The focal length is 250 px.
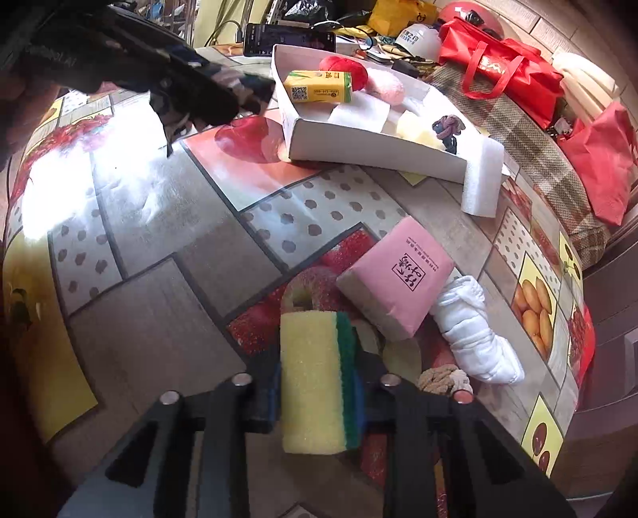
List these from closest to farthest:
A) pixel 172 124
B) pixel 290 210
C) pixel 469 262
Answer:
pixel 172 124 → pixel 290 210 → pixel 469 262

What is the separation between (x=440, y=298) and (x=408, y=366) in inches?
1.85

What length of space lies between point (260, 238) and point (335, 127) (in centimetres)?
9.9

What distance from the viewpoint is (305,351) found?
90mm

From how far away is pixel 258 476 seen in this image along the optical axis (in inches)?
3.51

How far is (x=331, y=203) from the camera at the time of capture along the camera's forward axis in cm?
17.6

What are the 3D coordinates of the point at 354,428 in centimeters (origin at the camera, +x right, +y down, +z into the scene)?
(1.3, 5.6, 7.2)

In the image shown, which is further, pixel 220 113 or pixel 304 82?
pixel 304 82

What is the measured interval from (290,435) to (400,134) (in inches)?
11.36

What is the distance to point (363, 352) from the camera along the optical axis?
97 mm

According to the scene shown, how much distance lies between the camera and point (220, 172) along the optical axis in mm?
163

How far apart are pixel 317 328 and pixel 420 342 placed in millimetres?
89

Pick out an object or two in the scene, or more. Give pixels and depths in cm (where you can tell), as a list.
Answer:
- yellow-and-green sponge (314, 378): 8.3 cm
- knotted white cloth (474, 330): 12.3 cm
- beige rope knot (443, 380)
- pink tissue pack (398, 279): 12.6 cm

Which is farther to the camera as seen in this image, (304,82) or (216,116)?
(304,82)

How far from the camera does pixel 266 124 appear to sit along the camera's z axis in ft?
0.659

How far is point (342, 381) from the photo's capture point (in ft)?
0.273

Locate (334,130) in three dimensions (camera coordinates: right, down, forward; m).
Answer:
(0.014, -0.104, 0.162)

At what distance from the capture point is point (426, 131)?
0.224 m
